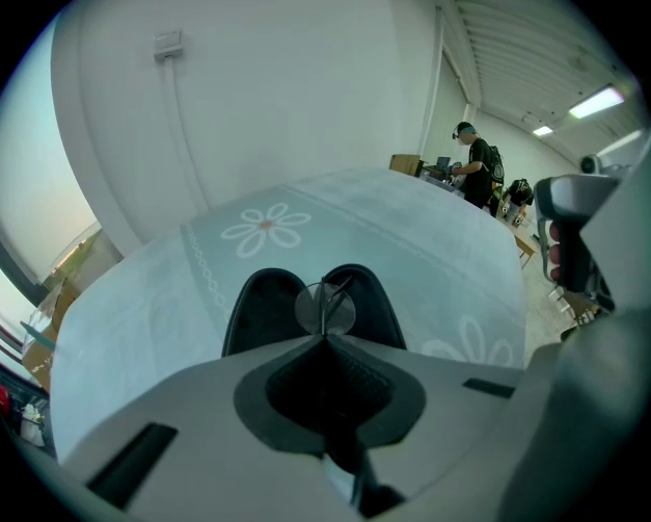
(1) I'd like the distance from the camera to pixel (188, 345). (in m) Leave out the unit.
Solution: 0.120
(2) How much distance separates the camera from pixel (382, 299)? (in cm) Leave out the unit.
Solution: 11.8
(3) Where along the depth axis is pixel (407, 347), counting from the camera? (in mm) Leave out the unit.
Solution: 131
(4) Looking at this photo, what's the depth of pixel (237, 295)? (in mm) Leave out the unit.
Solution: 165
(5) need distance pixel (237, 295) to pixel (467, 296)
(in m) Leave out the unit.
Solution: 0.295
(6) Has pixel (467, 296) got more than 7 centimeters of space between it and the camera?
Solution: Yes.
